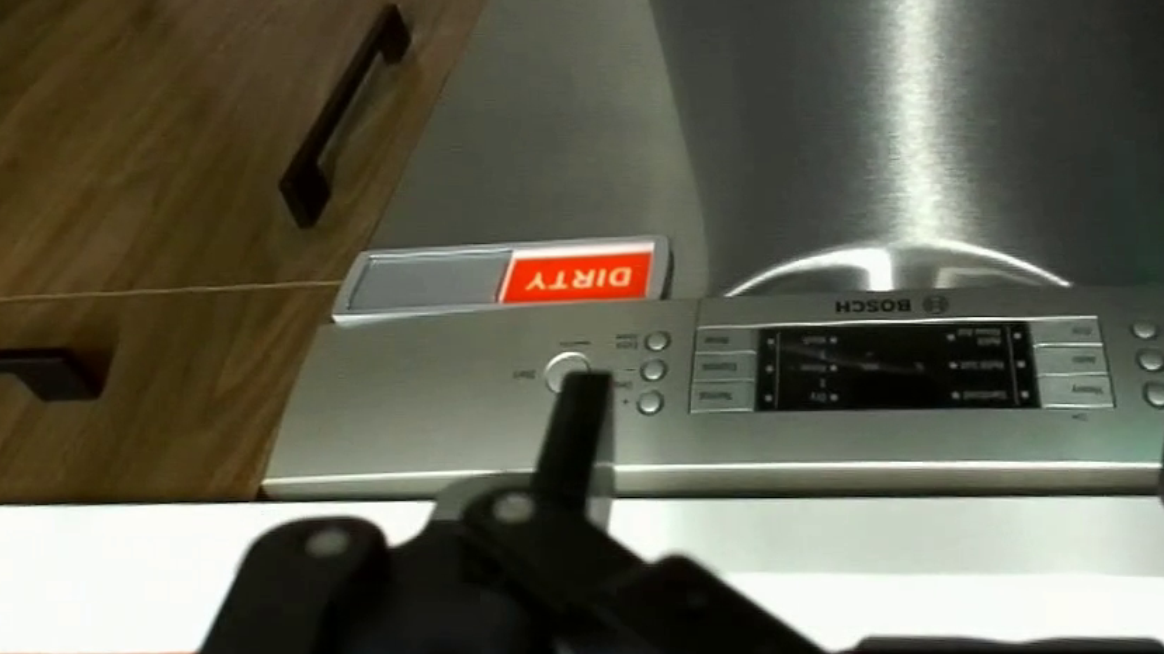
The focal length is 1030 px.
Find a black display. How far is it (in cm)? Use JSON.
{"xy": [833, 365], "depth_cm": 45.8}
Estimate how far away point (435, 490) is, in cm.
46.3
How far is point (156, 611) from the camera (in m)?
0.461
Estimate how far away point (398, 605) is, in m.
0.108
